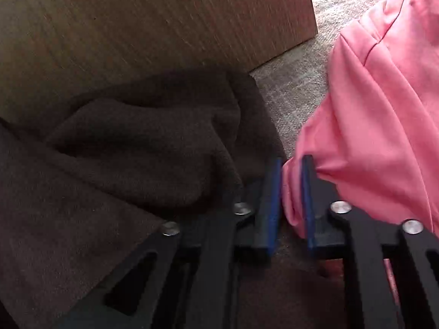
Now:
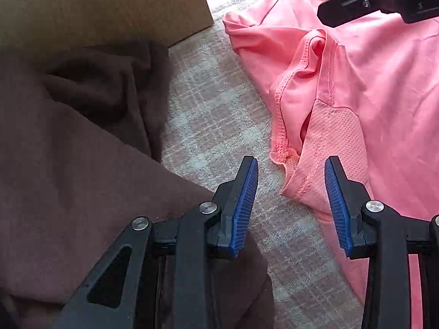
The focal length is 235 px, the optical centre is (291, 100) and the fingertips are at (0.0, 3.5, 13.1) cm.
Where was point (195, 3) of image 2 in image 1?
[296, 6]
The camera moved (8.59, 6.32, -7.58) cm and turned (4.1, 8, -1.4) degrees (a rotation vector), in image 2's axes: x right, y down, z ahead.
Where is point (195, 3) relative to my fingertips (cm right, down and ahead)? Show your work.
Match in image 1: (296, 6)
Lens distortion: too large to triangulate
Depth ≈ 21.8 cm
Right of the camera ≈ -10.2 cm
Down from the camera ≈ -10.2 cm
From the fingertips = (right, down, depth) − fingertips = (-10.2, -10.2, 21.8) − (0.0, 3.5, 13.1) = (-10.2, -13.7, 8.7) cm
If I closed now, would that point be between the fingertips? no
